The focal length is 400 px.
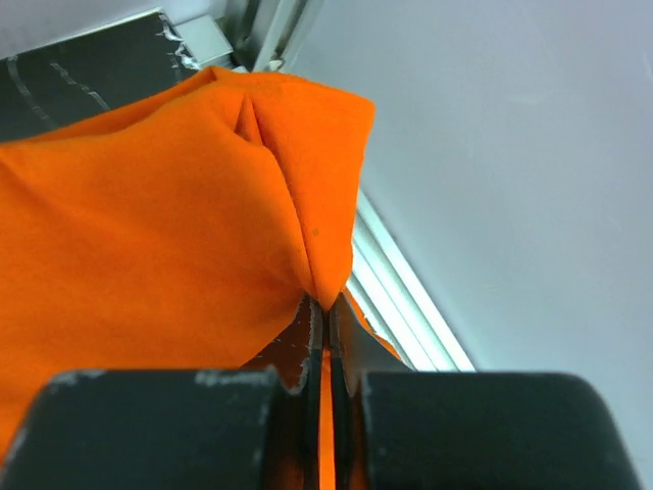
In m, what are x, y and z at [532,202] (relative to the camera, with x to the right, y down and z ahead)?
(0.077, -0.018, 0.152)

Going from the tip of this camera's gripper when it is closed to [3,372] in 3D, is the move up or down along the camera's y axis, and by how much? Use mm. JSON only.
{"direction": "down", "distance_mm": 20}

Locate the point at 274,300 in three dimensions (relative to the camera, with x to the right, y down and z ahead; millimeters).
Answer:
(-20, 19, 145)

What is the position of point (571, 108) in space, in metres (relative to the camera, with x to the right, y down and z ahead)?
(0.078, -0.045, 0.127)

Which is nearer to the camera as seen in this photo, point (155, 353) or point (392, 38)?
point (155, 353)

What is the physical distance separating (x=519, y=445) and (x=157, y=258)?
0.14 meters

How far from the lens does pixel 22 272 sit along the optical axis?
0.13 metres

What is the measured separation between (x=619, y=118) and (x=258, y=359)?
0.12m

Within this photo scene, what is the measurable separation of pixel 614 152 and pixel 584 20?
0.04m

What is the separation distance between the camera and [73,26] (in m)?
0.16

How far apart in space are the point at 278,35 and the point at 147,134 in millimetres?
95

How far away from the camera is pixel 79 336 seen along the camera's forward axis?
5.31 inches

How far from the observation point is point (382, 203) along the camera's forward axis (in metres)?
0.22

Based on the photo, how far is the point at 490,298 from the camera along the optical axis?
189 mm

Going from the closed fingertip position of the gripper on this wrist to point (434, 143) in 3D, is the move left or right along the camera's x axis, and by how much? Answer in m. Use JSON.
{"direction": "right", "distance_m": 0.047}

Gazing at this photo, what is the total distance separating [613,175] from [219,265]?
0.14m

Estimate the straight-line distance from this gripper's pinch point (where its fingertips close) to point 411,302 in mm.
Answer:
85

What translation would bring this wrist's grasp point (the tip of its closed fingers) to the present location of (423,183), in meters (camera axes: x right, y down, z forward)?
(0.046, -0.051, 0.040)

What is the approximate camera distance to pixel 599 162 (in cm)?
12.9

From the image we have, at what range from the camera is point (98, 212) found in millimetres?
134

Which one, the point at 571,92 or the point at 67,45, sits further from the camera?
the point at 67,45

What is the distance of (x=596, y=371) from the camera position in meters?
0.16

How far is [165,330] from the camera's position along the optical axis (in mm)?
143

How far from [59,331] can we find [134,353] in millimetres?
25
